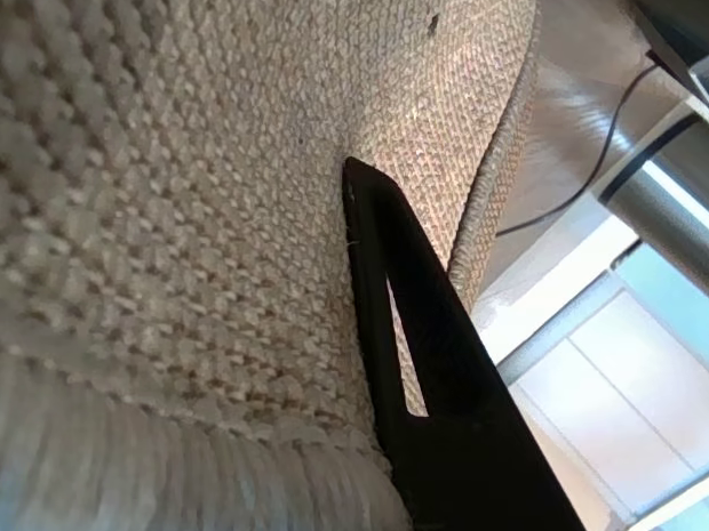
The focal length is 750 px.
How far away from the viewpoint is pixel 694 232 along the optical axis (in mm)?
1224

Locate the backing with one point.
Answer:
(92,149)

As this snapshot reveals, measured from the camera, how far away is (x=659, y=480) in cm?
249.6

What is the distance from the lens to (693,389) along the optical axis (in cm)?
244.8

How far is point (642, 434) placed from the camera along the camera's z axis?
2494 mm

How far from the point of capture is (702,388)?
2440 mm

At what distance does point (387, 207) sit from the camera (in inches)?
4.53

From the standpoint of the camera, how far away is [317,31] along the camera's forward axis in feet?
0.341

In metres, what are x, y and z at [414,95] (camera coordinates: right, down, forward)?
(0.011, -0.033, 0.144)

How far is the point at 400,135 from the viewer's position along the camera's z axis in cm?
14.3
